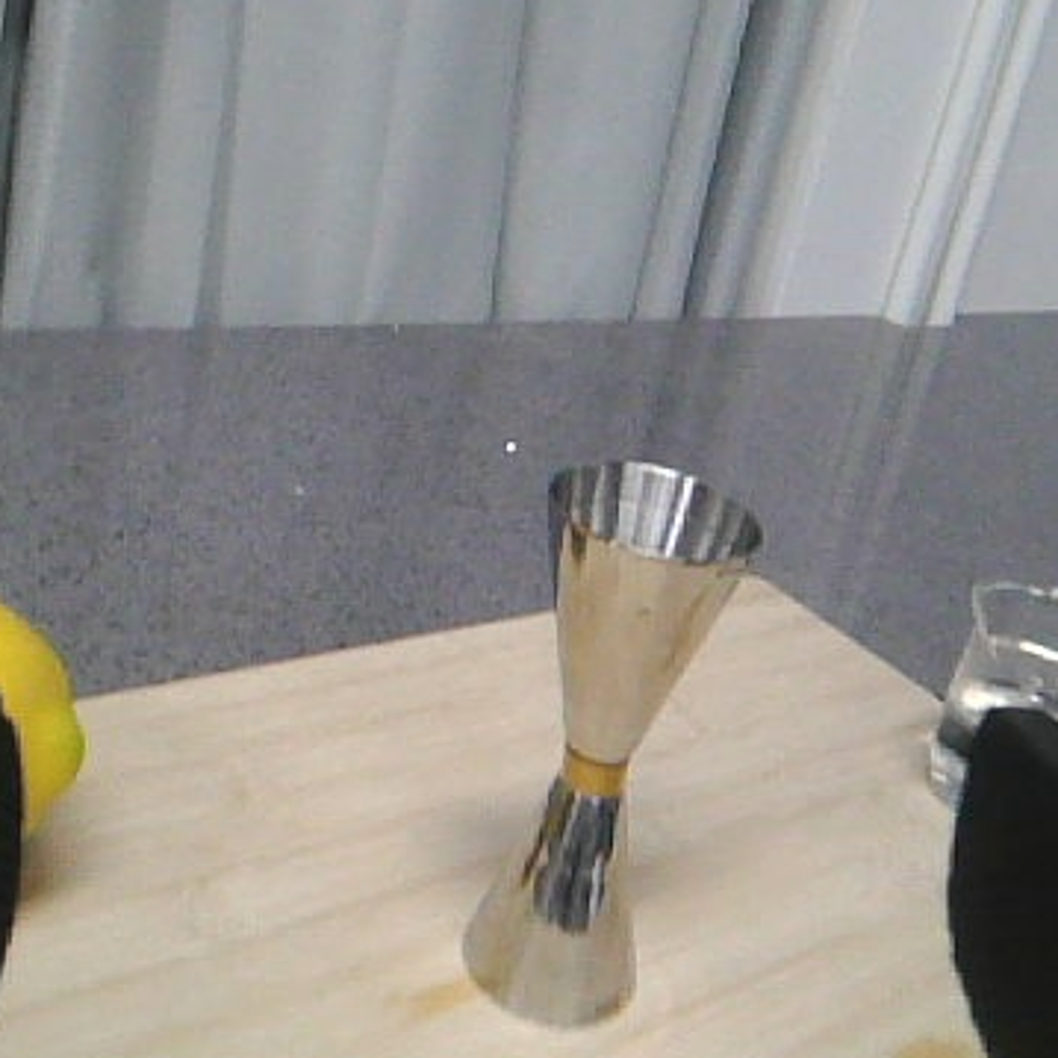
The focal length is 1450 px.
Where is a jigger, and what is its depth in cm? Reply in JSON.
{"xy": [649, 546], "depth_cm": 31.7}
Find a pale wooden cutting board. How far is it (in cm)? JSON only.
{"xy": [275, 847], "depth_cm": 36.1}
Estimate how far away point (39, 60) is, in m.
0.670
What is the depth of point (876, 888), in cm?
39.4
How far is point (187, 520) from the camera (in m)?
0.556
